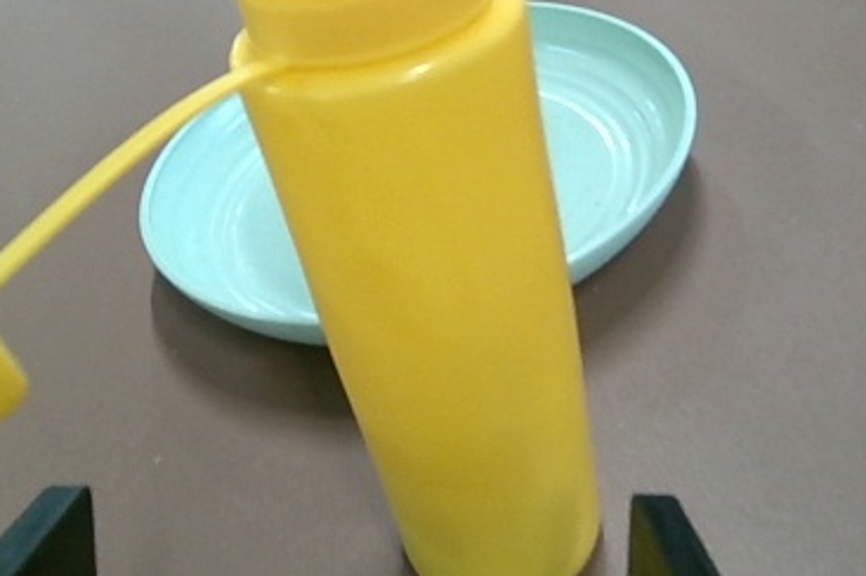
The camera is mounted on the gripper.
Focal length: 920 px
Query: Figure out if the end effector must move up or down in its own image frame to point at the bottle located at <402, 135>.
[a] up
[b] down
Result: [a] up
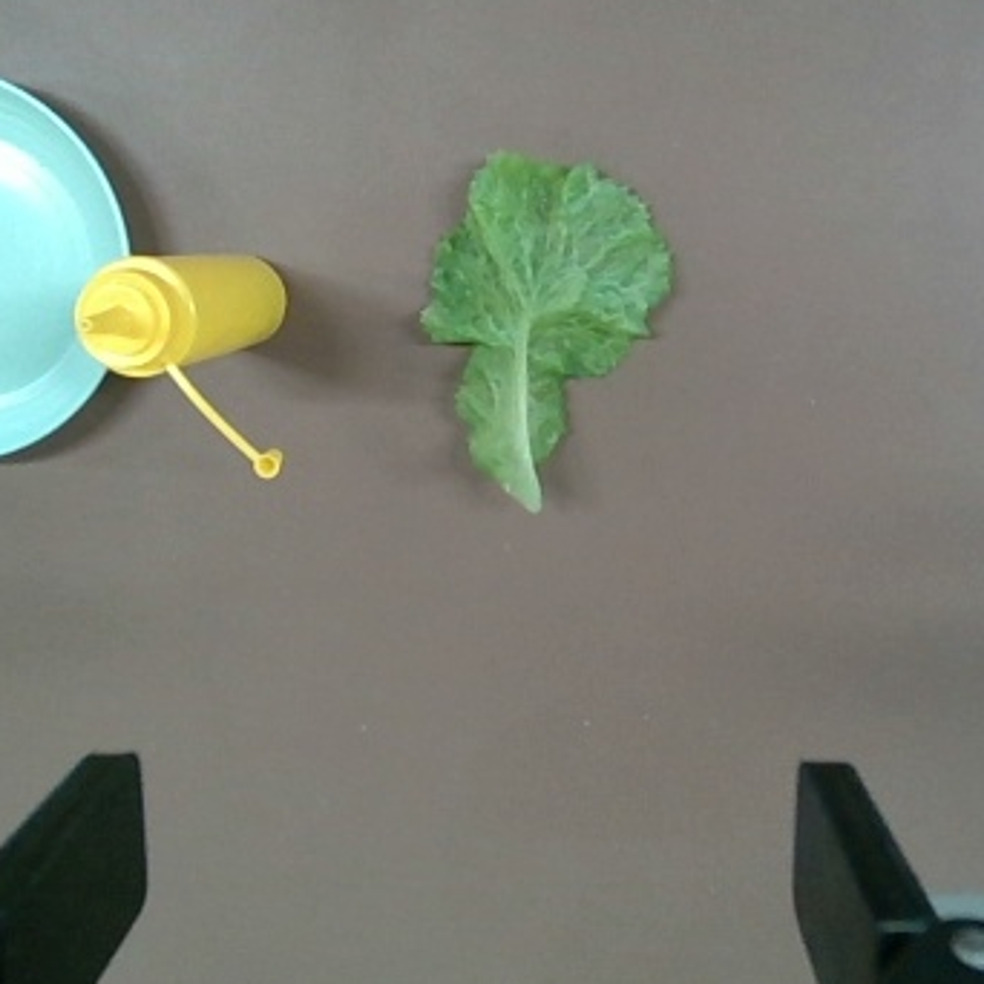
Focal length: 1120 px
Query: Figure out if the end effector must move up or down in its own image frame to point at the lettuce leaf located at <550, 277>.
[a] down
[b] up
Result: [b] up
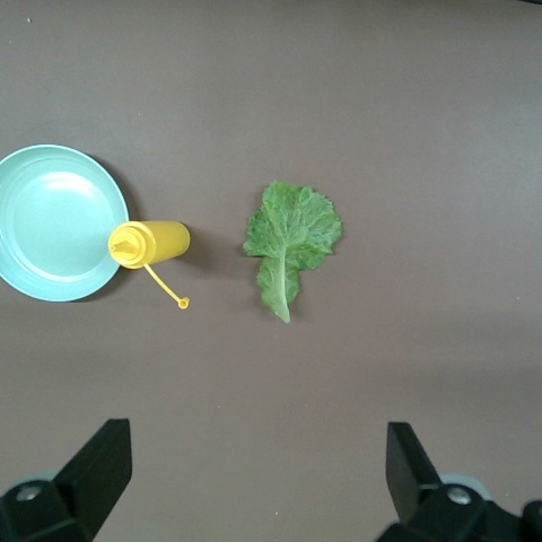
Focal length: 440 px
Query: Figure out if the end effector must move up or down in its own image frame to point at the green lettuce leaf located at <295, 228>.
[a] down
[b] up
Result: [b] up
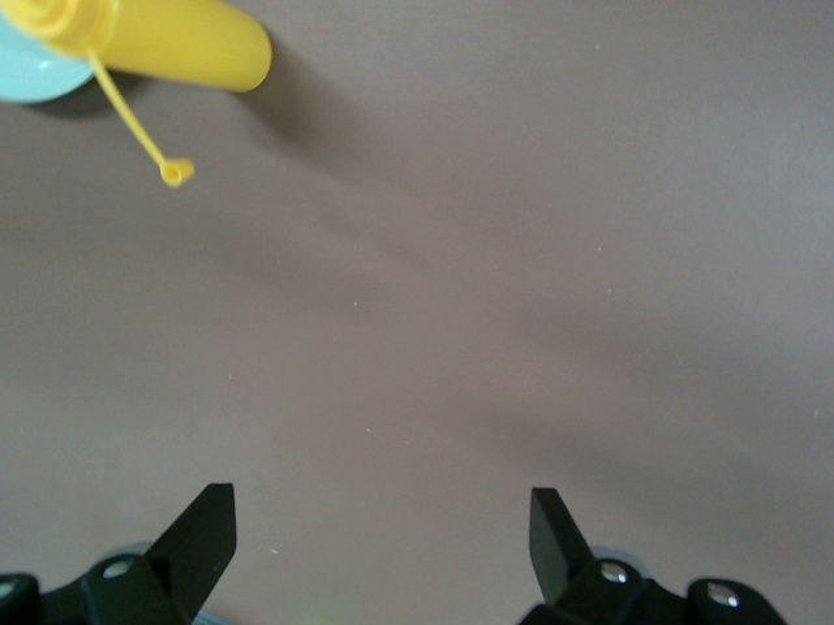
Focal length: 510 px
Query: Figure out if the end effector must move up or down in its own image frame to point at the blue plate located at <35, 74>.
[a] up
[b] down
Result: [a] up
